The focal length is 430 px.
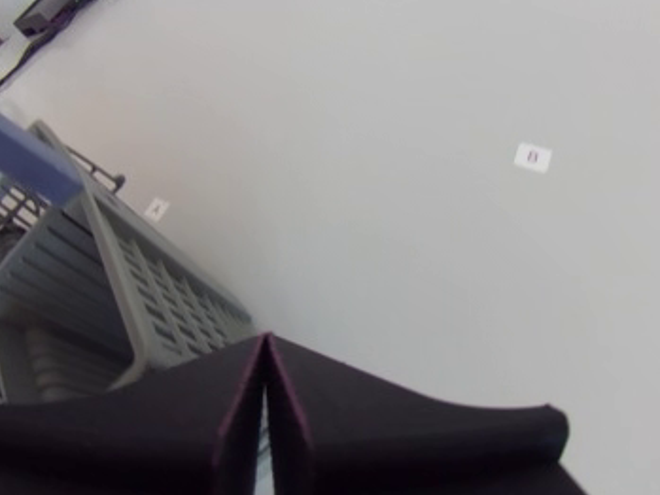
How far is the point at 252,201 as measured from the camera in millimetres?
248

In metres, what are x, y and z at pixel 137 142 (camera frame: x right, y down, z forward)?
(-0.158, -0.087, 0.322)

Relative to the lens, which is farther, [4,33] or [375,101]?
[4,33]

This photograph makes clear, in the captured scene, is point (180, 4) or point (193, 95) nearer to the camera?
point (193, 95)

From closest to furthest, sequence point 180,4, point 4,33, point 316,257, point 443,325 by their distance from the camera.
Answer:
1. point 443,325
2. point 316,257
3. point 180,4
4. point 4,33

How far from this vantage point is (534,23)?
0.242 meters

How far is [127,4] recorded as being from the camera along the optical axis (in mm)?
533

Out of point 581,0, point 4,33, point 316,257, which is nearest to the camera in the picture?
point 316,257

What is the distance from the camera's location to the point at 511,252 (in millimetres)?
184

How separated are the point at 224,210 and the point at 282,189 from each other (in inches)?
1.53

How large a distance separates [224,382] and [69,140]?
421 millimetres

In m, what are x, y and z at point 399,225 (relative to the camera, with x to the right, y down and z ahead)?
(0.034, -0.010, 0.210)

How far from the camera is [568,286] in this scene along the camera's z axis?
0.168 meters

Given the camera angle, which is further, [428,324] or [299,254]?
[299,254]

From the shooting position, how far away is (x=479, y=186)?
0.672ft

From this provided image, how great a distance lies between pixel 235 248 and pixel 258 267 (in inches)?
0.81

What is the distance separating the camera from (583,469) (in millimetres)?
131

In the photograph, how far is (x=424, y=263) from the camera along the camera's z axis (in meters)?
0.196

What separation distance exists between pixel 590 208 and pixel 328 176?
14.2cm

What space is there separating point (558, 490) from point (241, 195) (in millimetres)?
235

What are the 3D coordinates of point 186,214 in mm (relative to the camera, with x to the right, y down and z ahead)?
(-91, -21, 262)

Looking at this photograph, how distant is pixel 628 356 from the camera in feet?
0.474

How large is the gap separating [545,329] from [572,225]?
2.01 inches
